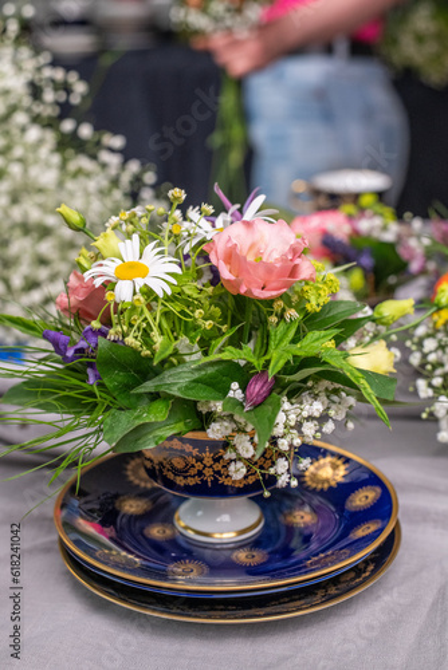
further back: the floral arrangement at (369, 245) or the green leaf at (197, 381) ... The floral arrangement.
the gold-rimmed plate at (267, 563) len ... 0.206 m.
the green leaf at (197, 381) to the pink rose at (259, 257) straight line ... 0.078 m.
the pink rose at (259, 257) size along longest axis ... 0.061 m.
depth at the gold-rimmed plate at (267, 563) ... 0.641 m.
